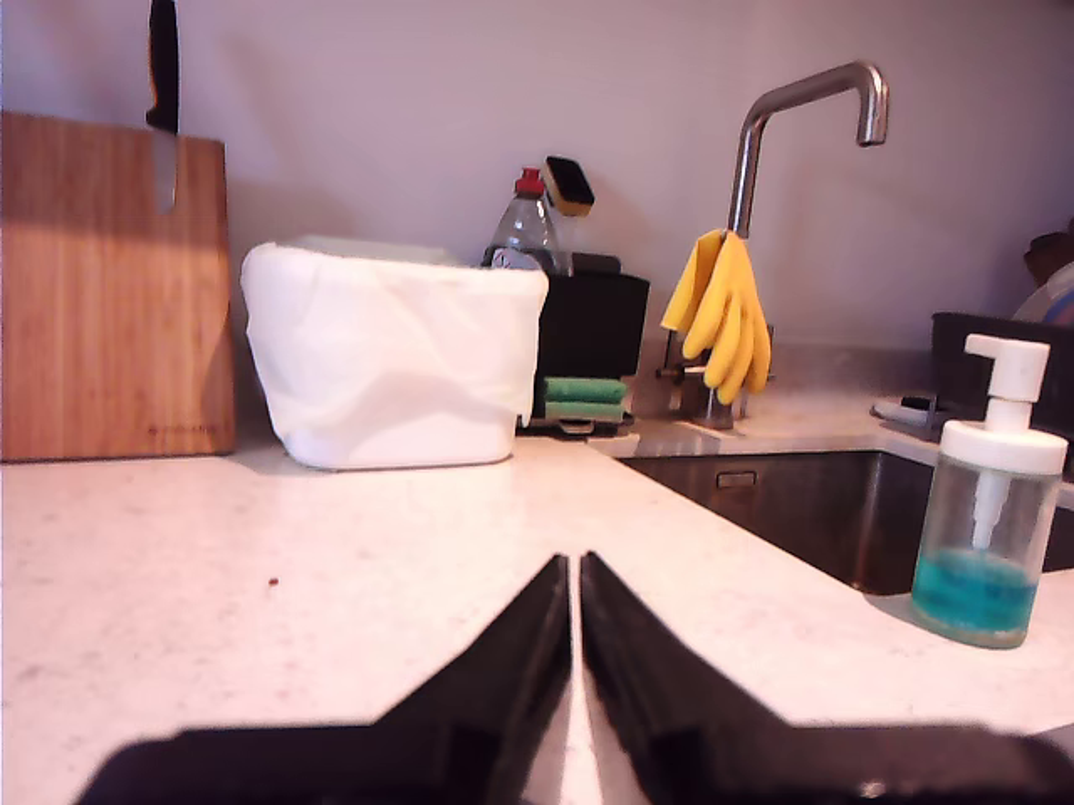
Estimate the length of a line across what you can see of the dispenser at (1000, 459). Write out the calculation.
Real size ≈ 16.6 cm
Edge pixels: (964, 643), (1024, 340)
Apparent size = √((1024 - 964)² + (643 - 340)²) = 309 px
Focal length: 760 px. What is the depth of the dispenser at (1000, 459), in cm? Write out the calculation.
Depth = focal length · real size / apparent size = 760 · 16.6 / 309 = 40.8 cm
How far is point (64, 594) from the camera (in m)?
0.384
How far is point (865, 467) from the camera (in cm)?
98.3
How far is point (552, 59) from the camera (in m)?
0.893
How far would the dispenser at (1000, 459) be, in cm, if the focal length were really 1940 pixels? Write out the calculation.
Depth = focal length · real size / apparent size = 1940 · 16.6 / 309 = 104.2 cm
